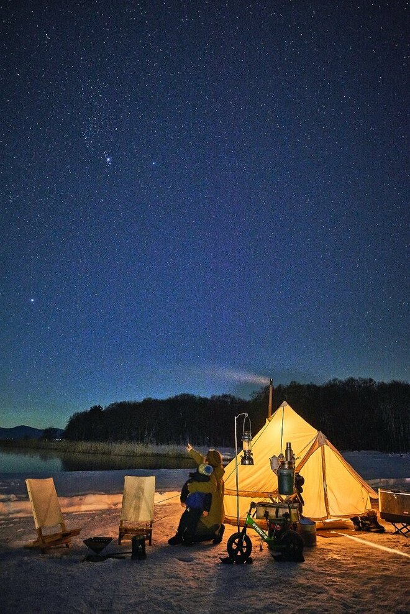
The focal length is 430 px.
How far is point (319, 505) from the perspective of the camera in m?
8.91

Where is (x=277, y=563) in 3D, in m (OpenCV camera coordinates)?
(0.99, 3.48, 5.83)

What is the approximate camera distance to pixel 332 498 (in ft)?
30.0

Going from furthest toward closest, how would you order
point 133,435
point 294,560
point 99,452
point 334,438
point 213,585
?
point 133,435 → point 334,438 → point 99,452 → point 294,560 → point 213,585

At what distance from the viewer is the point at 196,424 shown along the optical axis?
205 feet

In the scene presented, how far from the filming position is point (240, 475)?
9312 millimetres

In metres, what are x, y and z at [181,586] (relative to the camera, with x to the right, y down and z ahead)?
(-0.26, 3.13, 4.81)

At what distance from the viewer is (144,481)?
23.6ft

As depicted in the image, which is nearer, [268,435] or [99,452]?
[268,435]

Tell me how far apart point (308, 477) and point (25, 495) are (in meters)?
7.41

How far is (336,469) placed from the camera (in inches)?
369

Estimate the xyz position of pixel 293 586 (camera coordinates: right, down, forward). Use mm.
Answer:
(996, 3150, 4828)

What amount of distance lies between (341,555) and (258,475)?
311 centimetres

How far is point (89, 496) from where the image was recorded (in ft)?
37.9

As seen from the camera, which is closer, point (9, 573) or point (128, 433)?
point (9, 573)

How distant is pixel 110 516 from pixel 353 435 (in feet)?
128

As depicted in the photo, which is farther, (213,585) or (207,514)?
(207,514)

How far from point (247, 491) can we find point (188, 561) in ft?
9.86

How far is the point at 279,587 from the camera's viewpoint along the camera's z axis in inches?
189

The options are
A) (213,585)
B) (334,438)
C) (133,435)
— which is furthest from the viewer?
(133,435)

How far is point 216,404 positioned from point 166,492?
5287 cm

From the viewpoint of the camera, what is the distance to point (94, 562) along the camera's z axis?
570 centimetres

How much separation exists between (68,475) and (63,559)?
1103cm
